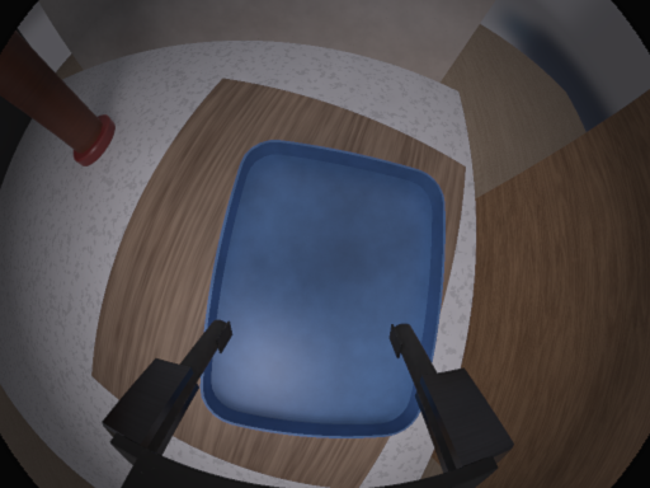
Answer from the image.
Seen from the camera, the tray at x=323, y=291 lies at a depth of 22.3 cm.
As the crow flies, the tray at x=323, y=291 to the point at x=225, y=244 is 10.4 cm.
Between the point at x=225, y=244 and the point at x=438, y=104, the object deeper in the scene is the point at x=438, y=104.
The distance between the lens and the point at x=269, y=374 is 20.1 cm.
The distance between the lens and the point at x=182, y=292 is 20.8 cm.
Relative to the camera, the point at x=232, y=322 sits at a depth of 20.7 cm.
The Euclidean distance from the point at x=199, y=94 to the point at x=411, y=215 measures 33.6 cm.
